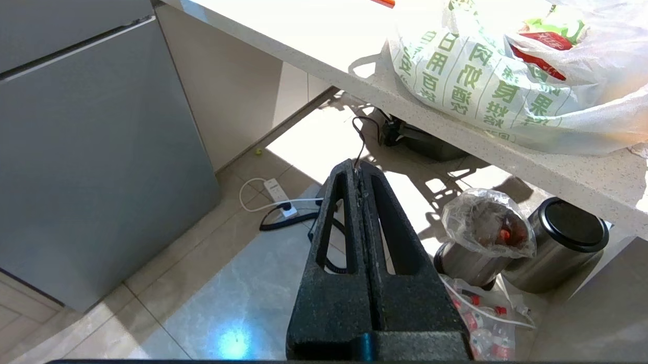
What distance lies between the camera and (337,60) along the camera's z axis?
2.010ft

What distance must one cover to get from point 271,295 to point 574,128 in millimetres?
1037

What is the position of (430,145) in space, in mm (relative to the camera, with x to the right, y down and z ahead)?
(475, -165, 1518)

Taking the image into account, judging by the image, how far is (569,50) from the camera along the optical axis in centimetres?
44.3

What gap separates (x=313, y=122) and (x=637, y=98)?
1.486 metres

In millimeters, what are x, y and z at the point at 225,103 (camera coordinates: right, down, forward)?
(-370, -294, 1291)

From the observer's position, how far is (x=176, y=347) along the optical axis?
1.107 m

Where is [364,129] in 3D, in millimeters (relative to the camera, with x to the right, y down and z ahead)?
(209, -268, 1747)

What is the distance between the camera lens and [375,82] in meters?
0.568

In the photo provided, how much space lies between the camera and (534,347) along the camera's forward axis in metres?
1.039

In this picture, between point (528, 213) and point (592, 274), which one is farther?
point (528, 213)

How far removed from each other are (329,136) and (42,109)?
3.795ft

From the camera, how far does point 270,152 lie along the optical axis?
1629 millimetres

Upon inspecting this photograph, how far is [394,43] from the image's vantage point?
19.49 inches

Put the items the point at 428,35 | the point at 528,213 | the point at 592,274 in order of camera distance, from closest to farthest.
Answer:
the point at 428,35
the point at 592,274
the point at 528,213

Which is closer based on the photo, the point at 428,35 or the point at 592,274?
the point at 428,35

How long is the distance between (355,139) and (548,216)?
0.905m

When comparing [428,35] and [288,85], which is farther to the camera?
[288,85]

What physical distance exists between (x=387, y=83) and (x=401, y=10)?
0.113m

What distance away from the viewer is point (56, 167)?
0.843m

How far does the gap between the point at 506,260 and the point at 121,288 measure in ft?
4.261

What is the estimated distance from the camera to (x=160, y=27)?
0.870m

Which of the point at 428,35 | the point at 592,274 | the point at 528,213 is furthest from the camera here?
the point at 528,213
